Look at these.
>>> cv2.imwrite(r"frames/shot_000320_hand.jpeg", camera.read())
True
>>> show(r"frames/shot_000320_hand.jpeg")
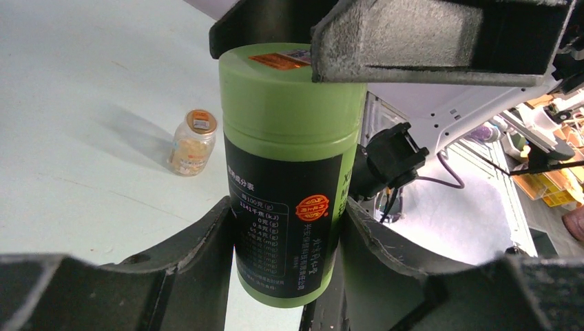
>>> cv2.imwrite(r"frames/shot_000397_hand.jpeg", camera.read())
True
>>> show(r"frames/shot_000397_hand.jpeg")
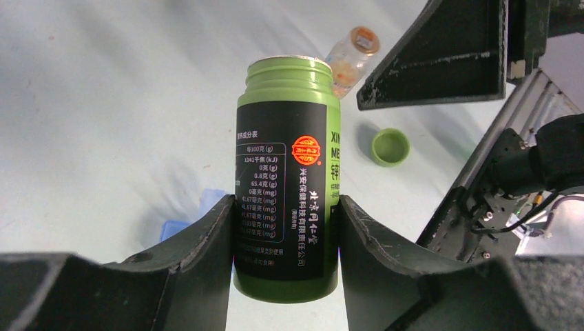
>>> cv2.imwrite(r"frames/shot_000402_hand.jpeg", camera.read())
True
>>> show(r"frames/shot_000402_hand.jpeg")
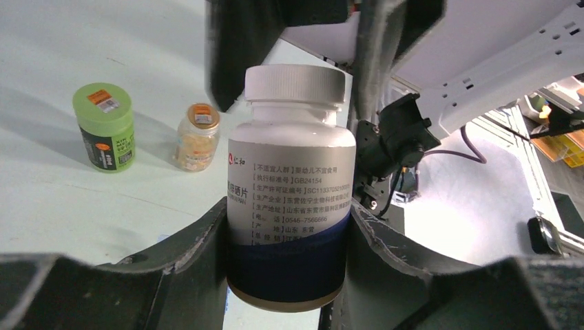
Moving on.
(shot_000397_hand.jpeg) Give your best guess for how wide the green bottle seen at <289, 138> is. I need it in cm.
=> 4.5 centimetres.
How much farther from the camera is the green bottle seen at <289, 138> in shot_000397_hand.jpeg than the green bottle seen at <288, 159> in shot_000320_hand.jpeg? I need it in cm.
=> 2.8 centimetres.
